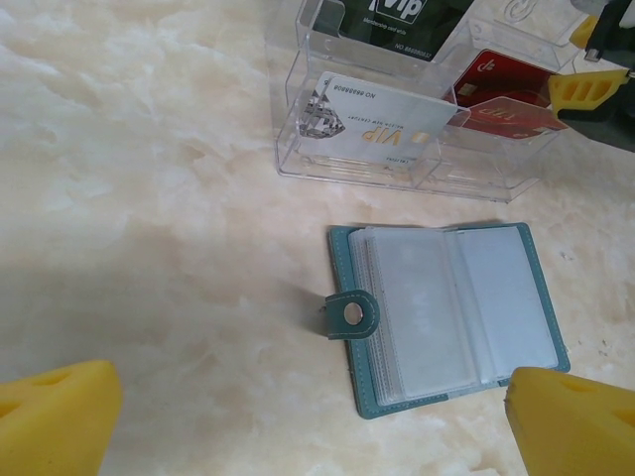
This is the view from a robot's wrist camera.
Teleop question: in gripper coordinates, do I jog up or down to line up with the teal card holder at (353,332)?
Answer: Down.
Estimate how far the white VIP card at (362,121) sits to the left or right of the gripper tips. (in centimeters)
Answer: Right: 3 centimeters.
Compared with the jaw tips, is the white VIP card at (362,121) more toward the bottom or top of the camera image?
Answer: Top.
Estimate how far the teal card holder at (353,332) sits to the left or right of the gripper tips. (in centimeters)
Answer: Right: 2 centimeters.
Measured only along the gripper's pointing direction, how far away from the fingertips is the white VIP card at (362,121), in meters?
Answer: About 0.16 meters.
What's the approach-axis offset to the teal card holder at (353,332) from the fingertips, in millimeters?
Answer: About 73 millimeters.
